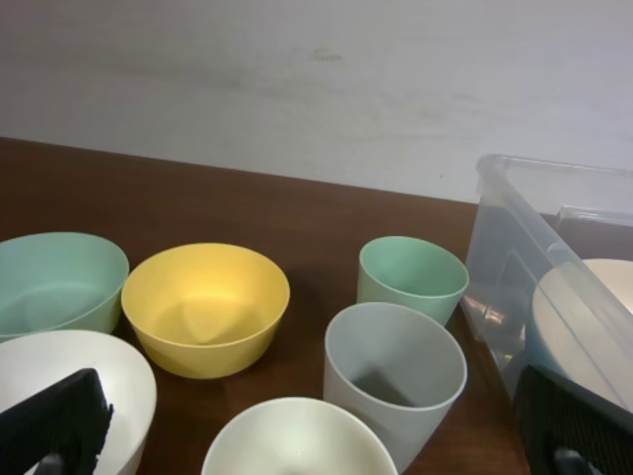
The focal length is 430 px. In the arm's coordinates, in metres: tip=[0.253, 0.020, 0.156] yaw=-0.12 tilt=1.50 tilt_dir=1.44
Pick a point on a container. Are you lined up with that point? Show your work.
Container: pixel (512, 251)
Spot straight below the gripper: below the picture
Offset right in the picture ≈ 0.155 m
Offset up in the picture ≈ 0.201 m
Picture right, in the arm's axes = (cos(yaw), sin(yaw)) = (cos(-0.12), sin(-0.12)) = (0.993, -0.120)
Picture up, in the arm's axes = (-sin(yaw), cos(yaw)) = (0.120, 0.993)
Move = offset right * picture right + offset up * picture up = 0.155 * (0.993, -0.120) + 0.201 * (0.120, 0.993) = (0.178, 0.181) m
New position = tip + move = (0.253, 0.020) + (0.178, 0.181) = (0.431, 0.201) m
Distance to move = sqrt(0.178^2 + 0.181^2) = 0.254 m
Lined up (within 0.02 m)? 0.254 >= 0.02, so no
